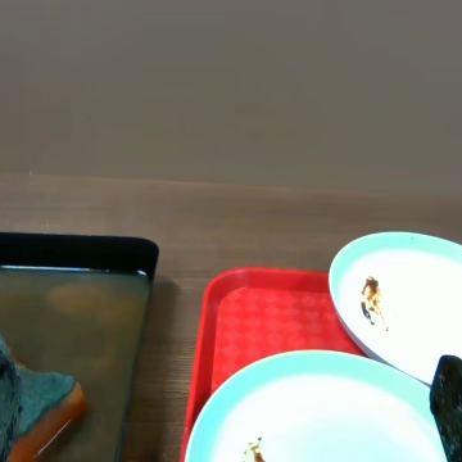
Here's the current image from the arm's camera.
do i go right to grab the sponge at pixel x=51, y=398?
No.
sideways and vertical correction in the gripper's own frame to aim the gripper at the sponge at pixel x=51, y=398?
Left: 10.2 centimeters; down: 12.5 centimeters.
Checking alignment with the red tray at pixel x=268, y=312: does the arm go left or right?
Right.
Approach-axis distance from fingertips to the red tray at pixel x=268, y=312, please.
22.7 centimeters.
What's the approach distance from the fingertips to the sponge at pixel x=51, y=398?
10.6 centimeters.
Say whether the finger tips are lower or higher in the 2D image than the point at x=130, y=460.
Higher.
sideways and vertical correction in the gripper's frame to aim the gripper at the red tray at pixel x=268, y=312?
Right: 3.8 centimeters; down: 15.2 centimeters.
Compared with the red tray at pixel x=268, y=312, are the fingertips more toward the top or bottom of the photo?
Bottom.
